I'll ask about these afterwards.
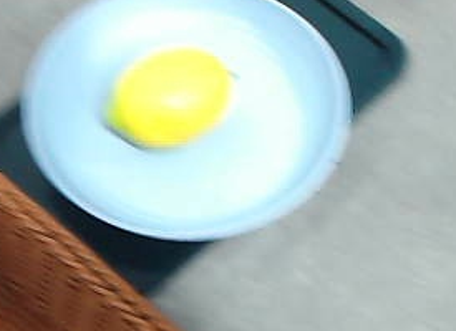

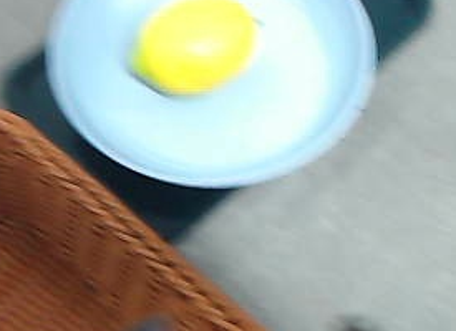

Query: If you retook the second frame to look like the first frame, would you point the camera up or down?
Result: up
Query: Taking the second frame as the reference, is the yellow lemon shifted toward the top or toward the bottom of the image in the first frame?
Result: toward the bottom
